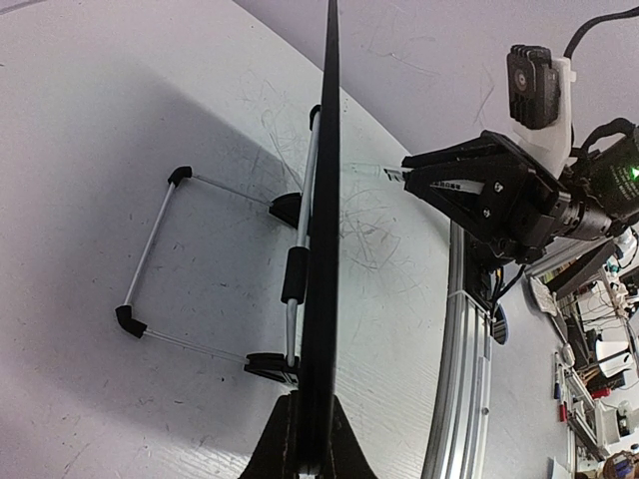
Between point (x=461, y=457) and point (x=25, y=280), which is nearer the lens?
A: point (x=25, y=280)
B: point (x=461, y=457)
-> A
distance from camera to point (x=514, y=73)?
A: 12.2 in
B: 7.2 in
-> B
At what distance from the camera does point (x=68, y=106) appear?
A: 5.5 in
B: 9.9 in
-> B
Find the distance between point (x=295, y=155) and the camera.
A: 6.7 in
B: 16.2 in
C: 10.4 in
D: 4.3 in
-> B
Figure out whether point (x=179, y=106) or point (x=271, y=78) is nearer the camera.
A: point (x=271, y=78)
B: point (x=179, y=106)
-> B
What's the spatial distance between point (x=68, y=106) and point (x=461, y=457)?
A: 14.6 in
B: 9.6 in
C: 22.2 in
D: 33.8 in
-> C
